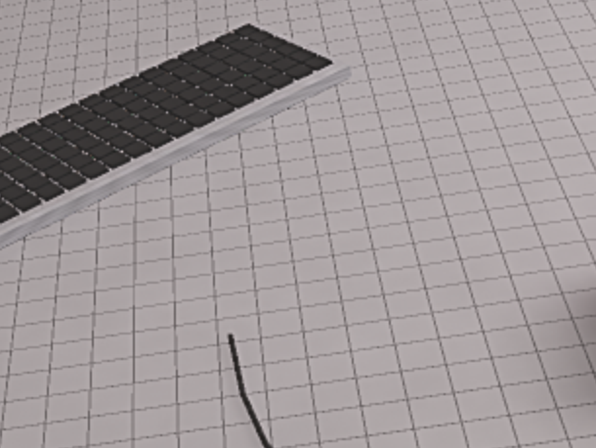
From the camera's viewpoint, the closer of the spot at (178, 20) and the keyboard at (104, 143) is the keyboard at (104, 143).
The z-distance from the camera to the spot at (544, 319) is 94.0 cm.
The spot at (131, 177) lies at roughly 113.3 cm from the camera.
In the real scene, the spot at (204, 69) and the keyboard at (104, 143) are separated by 12.5 cm, point to point.
From the lens, the spot at (118, 112) is about 120.1 cm away.
The picture puts the spot at (227, 137) at a depth of 117.8 cm.
